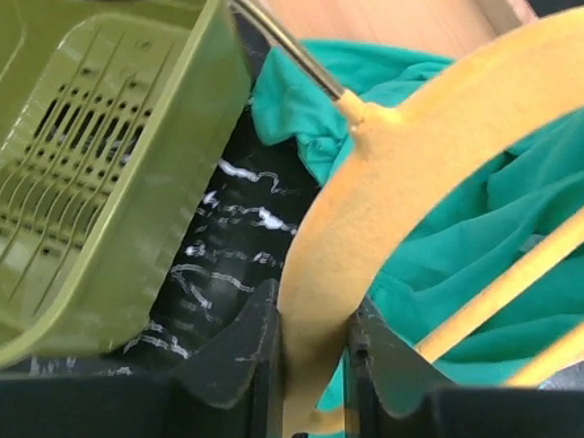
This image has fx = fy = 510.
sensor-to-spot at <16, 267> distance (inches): 20.5
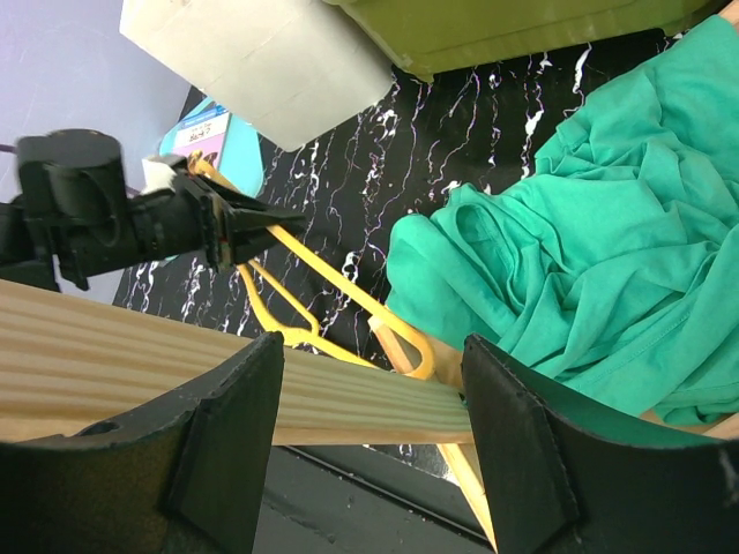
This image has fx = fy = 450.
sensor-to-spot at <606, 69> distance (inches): 16.9
